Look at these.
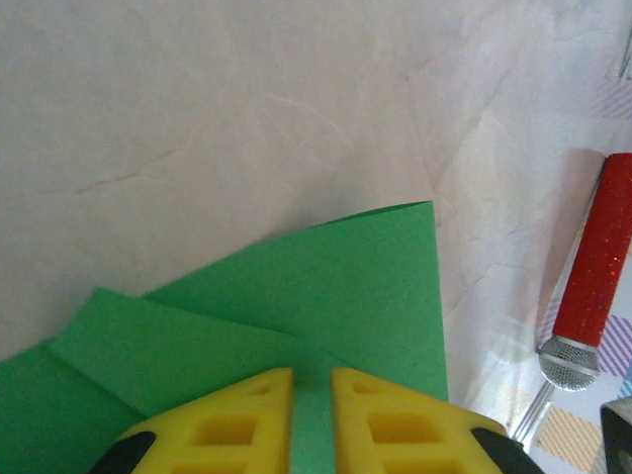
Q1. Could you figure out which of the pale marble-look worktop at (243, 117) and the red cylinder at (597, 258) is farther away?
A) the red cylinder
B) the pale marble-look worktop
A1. A) the red cylinder

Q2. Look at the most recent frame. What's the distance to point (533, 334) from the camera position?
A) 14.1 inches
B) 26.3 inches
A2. A) 14.1 inches

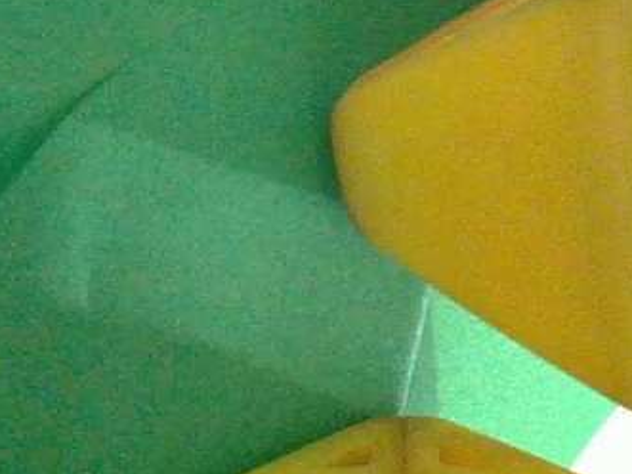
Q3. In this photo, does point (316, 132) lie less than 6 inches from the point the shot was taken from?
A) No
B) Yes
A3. B) Yes

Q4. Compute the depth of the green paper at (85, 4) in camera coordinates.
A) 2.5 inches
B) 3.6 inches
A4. A) 2.5 inches

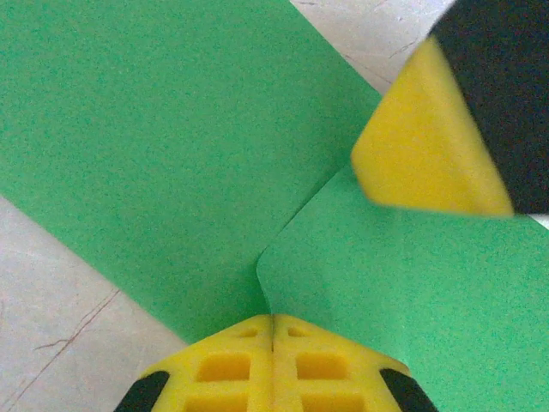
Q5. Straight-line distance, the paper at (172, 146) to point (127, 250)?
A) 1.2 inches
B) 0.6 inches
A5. A) 1.2 inches

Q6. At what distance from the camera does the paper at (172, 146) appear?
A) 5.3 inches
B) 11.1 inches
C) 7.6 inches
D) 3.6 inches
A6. D) 3.6 inches

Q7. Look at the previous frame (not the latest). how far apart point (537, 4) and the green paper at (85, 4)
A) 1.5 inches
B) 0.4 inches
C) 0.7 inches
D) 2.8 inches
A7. A) 1.5 inches

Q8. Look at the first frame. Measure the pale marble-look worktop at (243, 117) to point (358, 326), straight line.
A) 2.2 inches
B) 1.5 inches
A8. A) 2.2 inches

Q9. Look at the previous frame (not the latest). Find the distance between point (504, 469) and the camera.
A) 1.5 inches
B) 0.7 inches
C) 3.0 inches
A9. C) 3.0 inches

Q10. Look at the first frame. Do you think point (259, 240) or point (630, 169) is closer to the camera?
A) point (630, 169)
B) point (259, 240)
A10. B) point (259, 240)

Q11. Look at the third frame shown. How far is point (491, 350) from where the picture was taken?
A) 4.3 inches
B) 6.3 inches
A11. A) 4.3 inches

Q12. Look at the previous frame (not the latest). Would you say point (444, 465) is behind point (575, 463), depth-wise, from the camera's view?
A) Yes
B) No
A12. B) No

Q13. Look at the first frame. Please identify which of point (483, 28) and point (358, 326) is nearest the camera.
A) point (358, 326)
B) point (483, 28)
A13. A) point (358, 326)

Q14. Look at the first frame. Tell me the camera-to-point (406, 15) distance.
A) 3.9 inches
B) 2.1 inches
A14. A) 3.9 inches

